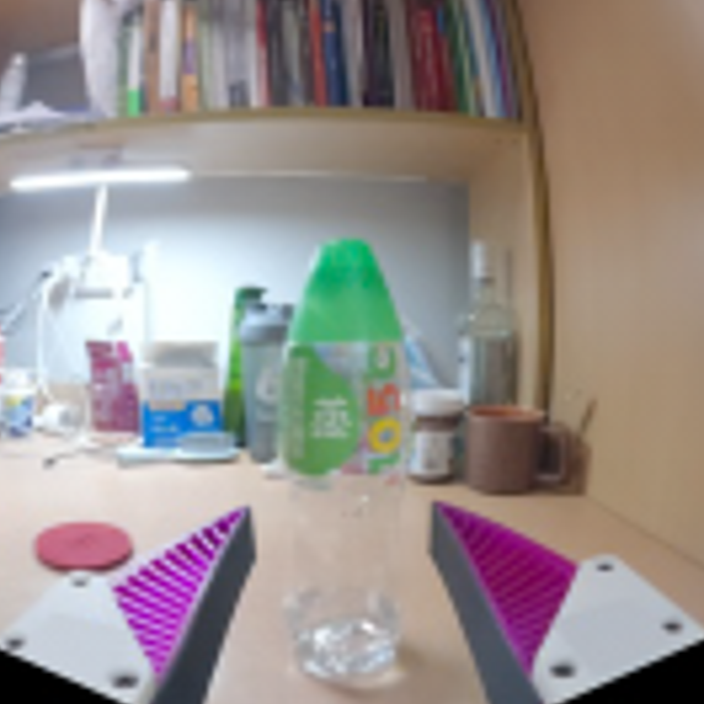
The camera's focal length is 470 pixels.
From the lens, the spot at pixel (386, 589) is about 0.210 meters away.
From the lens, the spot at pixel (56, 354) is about 0.815 meters away.
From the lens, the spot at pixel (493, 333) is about 0.627 meters away.
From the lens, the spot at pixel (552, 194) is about 0.554 meters away.
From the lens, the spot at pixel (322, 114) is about 0.525 meters away.
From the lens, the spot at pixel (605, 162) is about 0.422 meters away.
